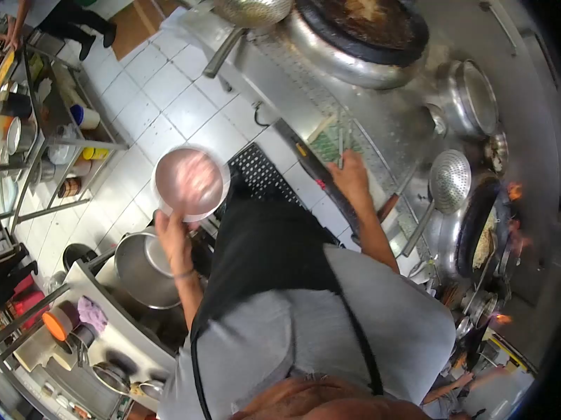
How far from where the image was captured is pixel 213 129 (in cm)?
127.2

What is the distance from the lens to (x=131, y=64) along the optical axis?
3.454 ft

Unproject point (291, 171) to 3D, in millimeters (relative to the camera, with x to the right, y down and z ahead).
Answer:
(74, -251, 1394)

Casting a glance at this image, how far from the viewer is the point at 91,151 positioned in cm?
82.5

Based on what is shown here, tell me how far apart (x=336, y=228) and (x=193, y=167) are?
1.206m

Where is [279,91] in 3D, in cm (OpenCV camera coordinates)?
(0.6, -34.6, 56.3)

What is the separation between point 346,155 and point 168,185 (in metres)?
0.440

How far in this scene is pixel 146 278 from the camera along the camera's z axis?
3.109ft

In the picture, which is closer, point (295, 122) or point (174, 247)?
point (174, 247)

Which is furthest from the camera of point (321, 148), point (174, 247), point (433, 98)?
point (433, 98)

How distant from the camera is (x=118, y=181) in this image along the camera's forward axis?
122.6 cm

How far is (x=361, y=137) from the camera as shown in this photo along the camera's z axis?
0.631 meters

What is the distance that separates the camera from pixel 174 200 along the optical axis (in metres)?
0.488

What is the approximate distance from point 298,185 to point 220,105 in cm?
73.2

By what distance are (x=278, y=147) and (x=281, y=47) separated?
2.627ft

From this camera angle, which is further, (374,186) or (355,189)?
(374,186)

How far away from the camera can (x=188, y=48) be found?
3.638 ft

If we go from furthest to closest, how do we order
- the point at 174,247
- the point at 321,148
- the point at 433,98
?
the point at 433,98, the point at 321,148, the point at 174,247

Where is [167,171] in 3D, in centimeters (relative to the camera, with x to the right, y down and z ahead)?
(-26.7, -9.2, 45.8)

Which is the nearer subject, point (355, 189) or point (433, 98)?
point (355, 189)

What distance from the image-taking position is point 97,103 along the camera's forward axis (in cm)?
108.5

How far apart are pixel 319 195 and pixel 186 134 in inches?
38.55

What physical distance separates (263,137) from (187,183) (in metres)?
0.945
